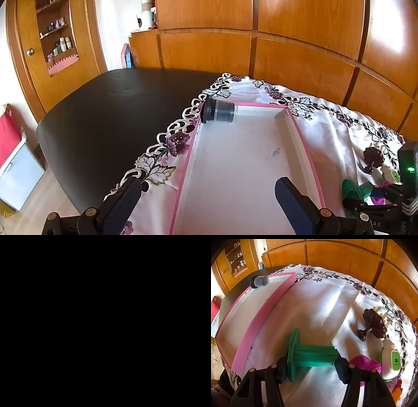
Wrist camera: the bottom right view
the spot at pixel x=281, y=283 or the green spool near x=310, y=353 farther away = the spot at pixel x=281, y=283
sensor-to-spot at pixel x=376, y=310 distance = 4 in
the white cloth near x=320, y=301 observed depth = 7 in
farther object (the spot at pixel x=258, y=372 | the spot at pixel x=344, y=334) = the spot at pixel x=344, y=334
dist the white cloth near x=320, y=301 to the spot at pixel x=281, y=283 = 6 in
depth to the spot at pixel x=288, y=366 = 3 in
range the spot at pixel x=344, y=334 to the spot at pixel x=296, y=360 = 4 in
the green spool near x=310, y=353 to the spot at pixel x=376, y=310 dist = 5 in
